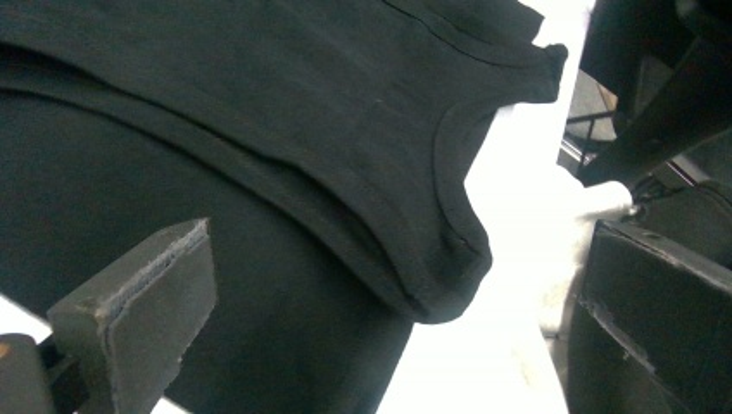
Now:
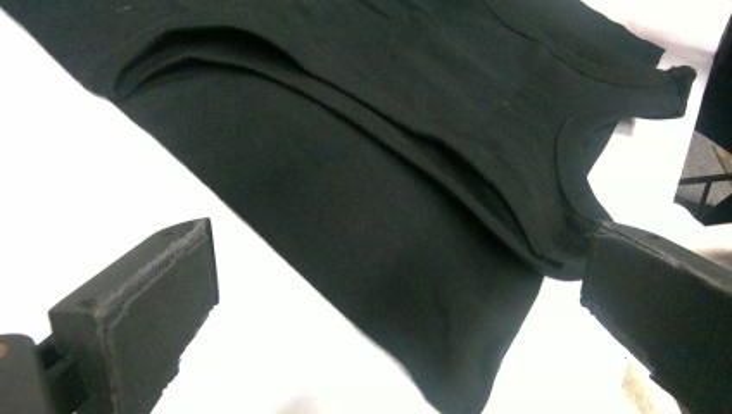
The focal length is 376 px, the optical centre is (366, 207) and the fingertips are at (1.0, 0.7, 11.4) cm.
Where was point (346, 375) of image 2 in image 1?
out of view
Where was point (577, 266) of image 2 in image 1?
[448, 304]
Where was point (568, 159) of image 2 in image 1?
[446, 162]
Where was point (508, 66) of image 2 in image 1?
[382, 51]
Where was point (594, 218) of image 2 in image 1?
[469, 234]
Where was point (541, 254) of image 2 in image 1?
[411, 292]
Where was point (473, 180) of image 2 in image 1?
[337, 208]
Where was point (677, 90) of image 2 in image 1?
[551, 73]
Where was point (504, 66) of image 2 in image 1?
[377, 52]
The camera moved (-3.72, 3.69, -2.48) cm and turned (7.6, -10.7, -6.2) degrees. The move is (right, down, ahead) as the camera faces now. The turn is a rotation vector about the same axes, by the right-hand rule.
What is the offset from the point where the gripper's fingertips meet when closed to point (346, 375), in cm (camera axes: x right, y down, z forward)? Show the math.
Match in image 1: out of view, so can't triangulate
Depth by eye ~ 14.2 cm
Right of the camera = (x - centre x) * depth / focal length = (346 - 366) * 14.2 / 376 = -0.8 cm
Down from the camera = (y - centre y) * depth / focal length = (375 - 207) * 14.2 / 376 = 6.3 cm
Offset = (right, down, depth) - fingertips = (-0.8, 6.3, 14.2) - (1.0, 0.7, 11.4) = (-1.8, 5.6, 2.8) cm
Would the fingertips close on that exact spot? no
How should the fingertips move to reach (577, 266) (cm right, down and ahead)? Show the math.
Match in image 1: (448, 304)
Lens distortion: small
Without the rotation = (448, 304) rotated by (-7.6, 10.7, 6.2) degrees = (516, 381)
Shift in y = 381 - 266 = 115 px
Pixels from centre = 381 - 207 = 174 px
Depth = (focal length * move down - pixels from centre * move ahead) / shift = (376 * 3.69 - 174 * (-2.48)) / 115 = (1387.44 - (-431.52)) / 115 = 1818.96 / 115 = 15.8 cm
Right of the camera = (x - centre x) * depth / focal length = (577 - 366) * 15.8 / 376 = 8.9 cm
Down from the camera = (y - centre y) * depth / focal length = (266 - 207) * 15.8 / 376 = 2.5 cm
Offset = (right, down, depth) - fingertips = (8.9, 2.5, 15.8) - (1.0, 0.7, 11.4) = (7.9, 1.8, 4.4) cm
Would the fingertips close on that exact spot? no
